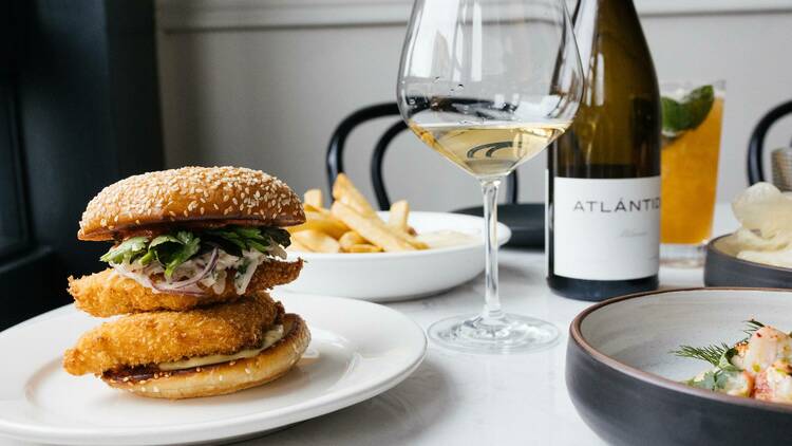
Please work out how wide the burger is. 5 in
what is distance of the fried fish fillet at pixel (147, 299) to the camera 24 in
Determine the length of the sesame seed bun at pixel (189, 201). 4 in
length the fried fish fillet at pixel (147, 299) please 4 in
